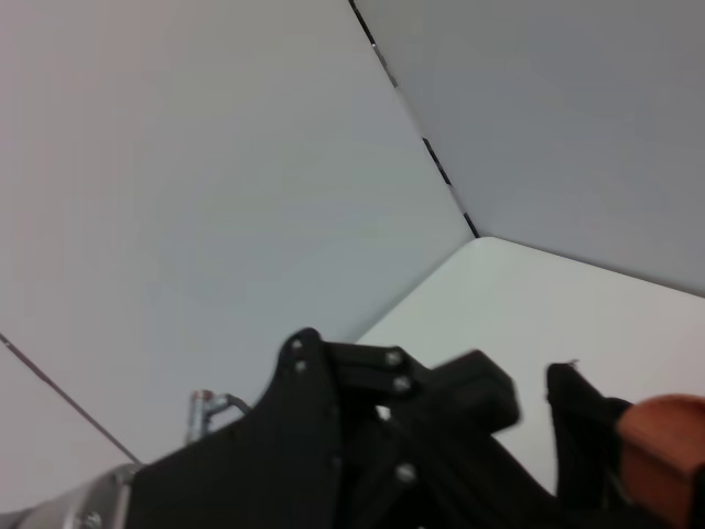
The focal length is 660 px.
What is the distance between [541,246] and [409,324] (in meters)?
0.145

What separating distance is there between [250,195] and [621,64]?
328 mm

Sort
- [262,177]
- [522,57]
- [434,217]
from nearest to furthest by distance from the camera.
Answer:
1. [522,57]
2. [262,177]
3. [434,217]

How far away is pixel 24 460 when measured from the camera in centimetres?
56.9

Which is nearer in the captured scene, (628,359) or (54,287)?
(628,359)

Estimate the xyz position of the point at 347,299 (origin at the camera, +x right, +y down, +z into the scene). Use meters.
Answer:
(-0.013, 0.034, 0.676)

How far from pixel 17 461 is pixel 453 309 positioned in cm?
40.1

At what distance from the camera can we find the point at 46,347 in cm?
55.2

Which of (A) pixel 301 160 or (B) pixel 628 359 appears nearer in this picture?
(B) pixel 628 359

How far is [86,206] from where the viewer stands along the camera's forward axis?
0.538 meters

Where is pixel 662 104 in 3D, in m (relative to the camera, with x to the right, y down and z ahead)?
(0.178, -0.095, 0.396)

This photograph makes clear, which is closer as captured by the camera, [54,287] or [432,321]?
[54,287]

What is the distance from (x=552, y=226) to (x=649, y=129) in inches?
7.00

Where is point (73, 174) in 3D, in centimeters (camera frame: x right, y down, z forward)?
(-22.4, -7.2, 52.7)

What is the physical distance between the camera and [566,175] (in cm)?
52.1

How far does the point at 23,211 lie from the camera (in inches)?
20.34

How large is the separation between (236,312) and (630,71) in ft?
1.278

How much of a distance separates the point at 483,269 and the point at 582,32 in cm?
28.8

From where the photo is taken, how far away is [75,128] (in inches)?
20.44

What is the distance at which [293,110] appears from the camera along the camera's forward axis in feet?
1.965

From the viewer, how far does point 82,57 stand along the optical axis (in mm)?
508

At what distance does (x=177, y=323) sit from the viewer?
1.967ft

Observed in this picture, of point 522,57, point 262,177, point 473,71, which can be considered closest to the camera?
point 522,57
